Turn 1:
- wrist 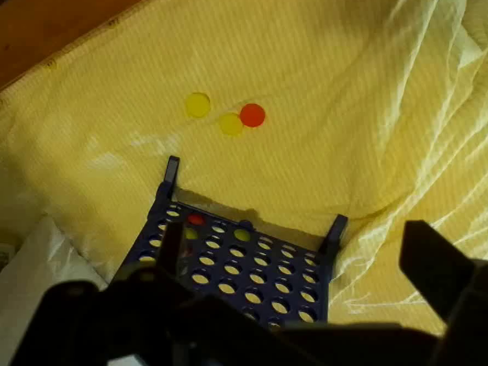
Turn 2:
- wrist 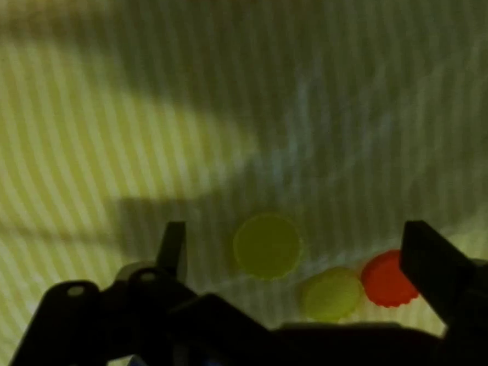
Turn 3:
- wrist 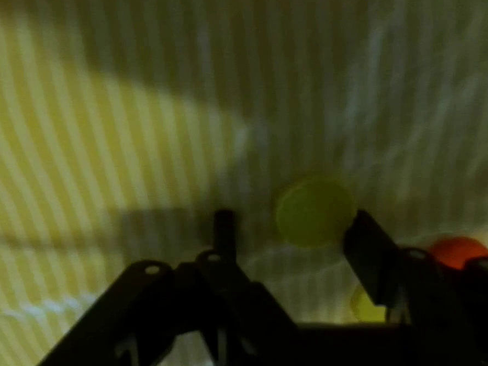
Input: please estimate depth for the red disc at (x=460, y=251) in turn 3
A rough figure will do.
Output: ~17 cm
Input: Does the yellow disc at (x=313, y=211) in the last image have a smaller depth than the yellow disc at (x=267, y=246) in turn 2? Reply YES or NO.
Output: YES
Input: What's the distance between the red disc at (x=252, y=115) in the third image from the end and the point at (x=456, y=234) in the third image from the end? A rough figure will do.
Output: ~32 cm
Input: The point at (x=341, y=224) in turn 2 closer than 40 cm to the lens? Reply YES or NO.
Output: YES
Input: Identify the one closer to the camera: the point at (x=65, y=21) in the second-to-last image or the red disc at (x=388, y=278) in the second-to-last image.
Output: The point at (x=65, y=21) in the second-to-last image
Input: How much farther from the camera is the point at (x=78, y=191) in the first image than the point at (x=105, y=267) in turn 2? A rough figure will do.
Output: 48 cm
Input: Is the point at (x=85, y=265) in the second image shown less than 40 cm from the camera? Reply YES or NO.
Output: YES
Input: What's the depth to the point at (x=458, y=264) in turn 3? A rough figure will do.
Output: ~17 cm
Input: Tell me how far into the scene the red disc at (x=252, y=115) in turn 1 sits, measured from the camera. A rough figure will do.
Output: ~53 cm
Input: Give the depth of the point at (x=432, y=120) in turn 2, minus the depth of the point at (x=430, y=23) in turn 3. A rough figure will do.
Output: 4 cm
